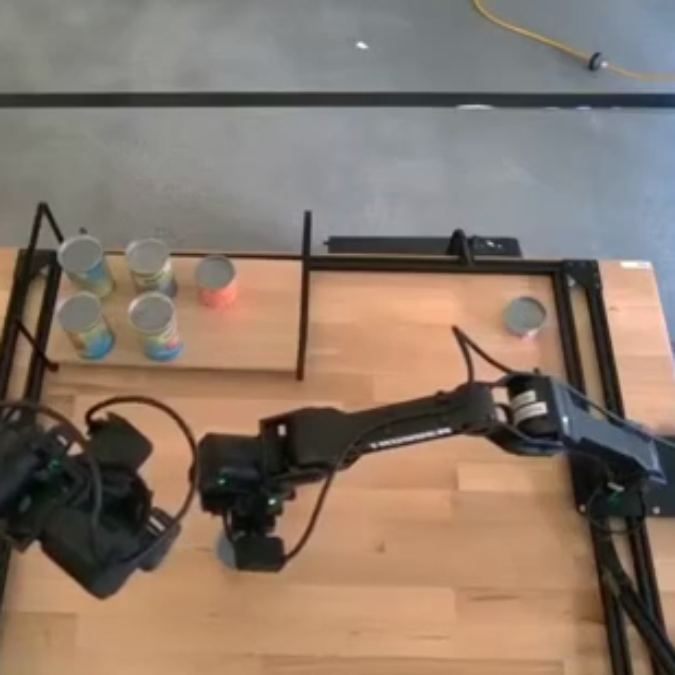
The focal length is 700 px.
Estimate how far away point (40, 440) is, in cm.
55.5
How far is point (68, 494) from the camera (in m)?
0.573
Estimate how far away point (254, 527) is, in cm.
88.6
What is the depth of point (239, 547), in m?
0.855
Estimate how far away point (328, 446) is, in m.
0.758
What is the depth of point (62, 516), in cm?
56.5
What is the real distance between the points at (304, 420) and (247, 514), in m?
0.189
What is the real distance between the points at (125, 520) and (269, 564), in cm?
23.6
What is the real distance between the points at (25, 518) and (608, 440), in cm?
66.7
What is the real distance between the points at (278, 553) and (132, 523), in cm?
24.2
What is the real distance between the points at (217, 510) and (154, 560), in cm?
17.8
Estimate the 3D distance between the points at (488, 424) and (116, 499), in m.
0.380
